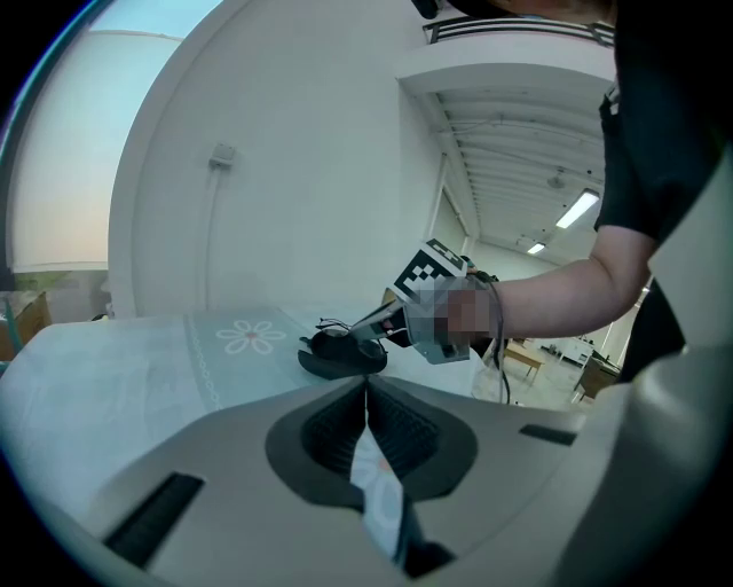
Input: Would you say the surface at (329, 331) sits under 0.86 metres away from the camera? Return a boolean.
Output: True
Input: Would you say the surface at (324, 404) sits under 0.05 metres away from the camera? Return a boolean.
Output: False
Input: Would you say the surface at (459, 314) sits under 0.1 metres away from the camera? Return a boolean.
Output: False
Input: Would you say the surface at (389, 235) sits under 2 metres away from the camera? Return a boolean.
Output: True
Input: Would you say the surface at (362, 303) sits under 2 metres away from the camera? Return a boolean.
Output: True
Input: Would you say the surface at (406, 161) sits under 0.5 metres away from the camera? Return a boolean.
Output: False
